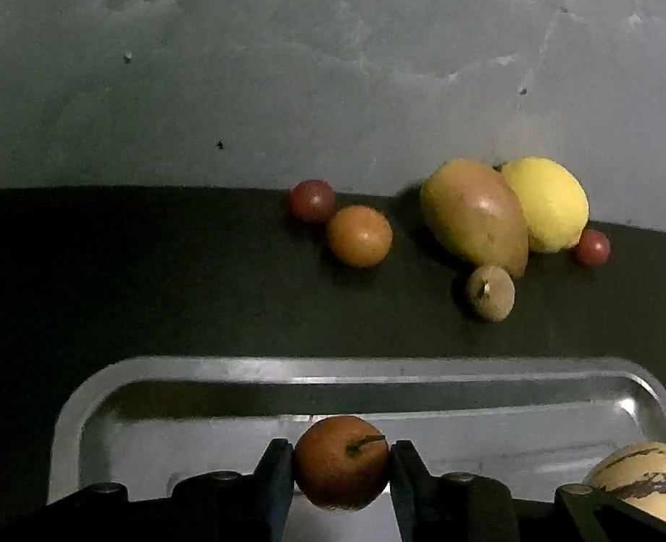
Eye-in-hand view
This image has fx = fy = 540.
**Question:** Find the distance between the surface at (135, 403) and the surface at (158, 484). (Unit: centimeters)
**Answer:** Approx. 3.4 cm.

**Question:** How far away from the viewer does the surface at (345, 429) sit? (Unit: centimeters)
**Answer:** Approx. 14.4 cm.

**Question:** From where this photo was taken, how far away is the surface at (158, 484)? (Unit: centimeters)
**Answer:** Approx. 18.5 cm.

